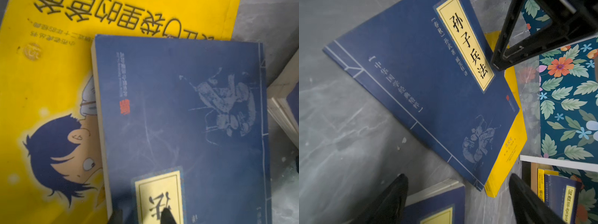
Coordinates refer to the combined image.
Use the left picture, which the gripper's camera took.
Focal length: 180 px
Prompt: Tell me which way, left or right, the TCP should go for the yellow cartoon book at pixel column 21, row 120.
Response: left

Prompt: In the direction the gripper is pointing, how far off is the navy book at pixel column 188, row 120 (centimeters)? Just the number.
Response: 3.7

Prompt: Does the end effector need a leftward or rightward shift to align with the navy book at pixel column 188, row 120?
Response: right

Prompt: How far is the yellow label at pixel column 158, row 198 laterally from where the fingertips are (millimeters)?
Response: right by 10

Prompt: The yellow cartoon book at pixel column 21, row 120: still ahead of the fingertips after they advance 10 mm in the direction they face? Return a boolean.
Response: true

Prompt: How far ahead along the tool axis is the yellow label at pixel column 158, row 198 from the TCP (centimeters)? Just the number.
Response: 1.2

